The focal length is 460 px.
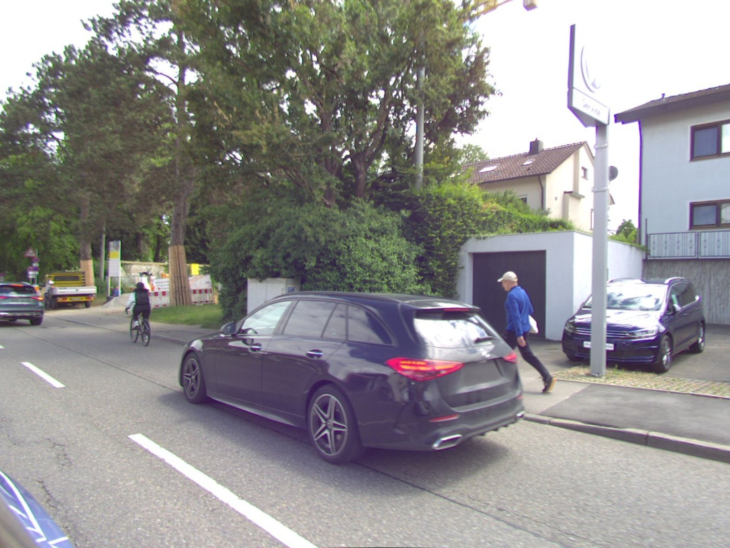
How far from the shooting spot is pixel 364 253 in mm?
11657

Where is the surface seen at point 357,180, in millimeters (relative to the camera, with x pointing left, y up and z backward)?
(203, 2854, -14333)

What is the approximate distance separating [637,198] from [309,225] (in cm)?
1426

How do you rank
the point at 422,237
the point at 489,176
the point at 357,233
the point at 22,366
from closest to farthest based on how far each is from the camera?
1. the point at 22,366
2. the point at 357,233
3. the point at 422,237
4. the point at 489,176

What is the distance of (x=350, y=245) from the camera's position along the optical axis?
11.7m

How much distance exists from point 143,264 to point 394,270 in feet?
127

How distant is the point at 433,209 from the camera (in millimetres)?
13448

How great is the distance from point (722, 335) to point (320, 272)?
407 inches

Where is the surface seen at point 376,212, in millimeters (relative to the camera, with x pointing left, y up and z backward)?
(-345, 1681, -12774)

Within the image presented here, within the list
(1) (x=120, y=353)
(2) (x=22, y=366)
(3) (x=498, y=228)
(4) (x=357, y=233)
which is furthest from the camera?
(3) (x=498, y=228)

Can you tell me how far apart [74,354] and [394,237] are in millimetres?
7810

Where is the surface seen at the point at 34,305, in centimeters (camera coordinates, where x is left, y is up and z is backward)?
(1238, -116, -1762)

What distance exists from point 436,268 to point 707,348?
6778mm

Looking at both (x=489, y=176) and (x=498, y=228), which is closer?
(x=498, y=228)

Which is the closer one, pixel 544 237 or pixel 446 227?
pixel 544 237

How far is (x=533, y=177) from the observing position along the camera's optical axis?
25851 millimetres

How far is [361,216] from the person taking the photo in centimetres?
1289

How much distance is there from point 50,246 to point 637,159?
4630 cm

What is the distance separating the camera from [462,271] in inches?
556

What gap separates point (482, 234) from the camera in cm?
1359

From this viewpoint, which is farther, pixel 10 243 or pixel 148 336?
pixel 10 243

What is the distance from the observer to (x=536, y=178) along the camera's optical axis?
25.7m

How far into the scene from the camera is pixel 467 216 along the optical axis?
46.6 feet
